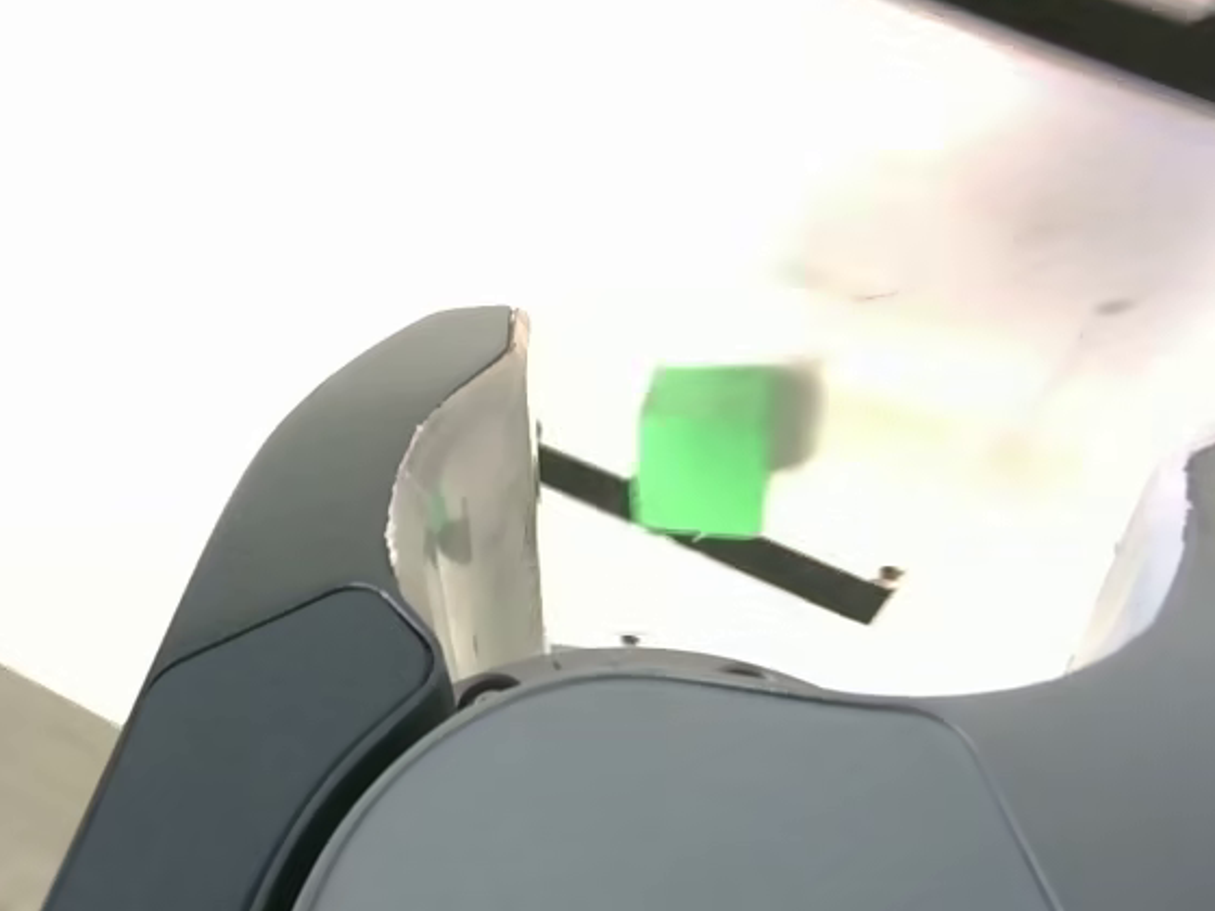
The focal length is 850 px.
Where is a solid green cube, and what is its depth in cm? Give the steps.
Location: (704, 473)
Edge pixels: (700, 534), (705, 367)
Size in the image = sqrt((705 - 700)**2 + (534 - 367)**2) = 167 px
Physical size ~ 5.5 cm
Depth = focal length * physical size / size in the image = 850 * 5.5 / 167 = 28.0 cm
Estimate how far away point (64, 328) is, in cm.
36.3
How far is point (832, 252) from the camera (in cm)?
25.3
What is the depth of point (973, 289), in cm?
24.6
